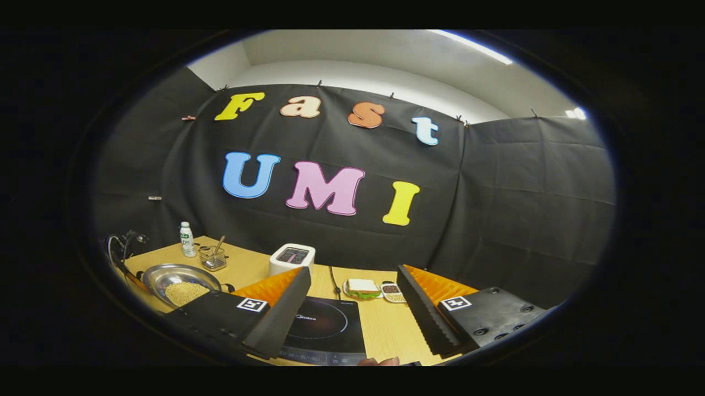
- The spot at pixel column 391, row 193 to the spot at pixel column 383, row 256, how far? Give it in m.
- 0.374 metres.
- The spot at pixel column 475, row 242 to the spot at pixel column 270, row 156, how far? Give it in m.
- 1.181 metres.
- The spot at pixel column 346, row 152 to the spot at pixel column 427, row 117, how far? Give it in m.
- 0.577 metres.
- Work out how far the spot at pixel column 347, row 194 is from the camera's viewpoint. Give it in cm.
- 77.6 centimetres.
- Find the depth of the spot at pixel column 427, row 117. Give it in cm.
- 76.0 centimetres.
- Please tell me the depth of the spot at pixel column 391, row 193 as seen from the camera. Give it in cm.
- 80.0 centimetres.
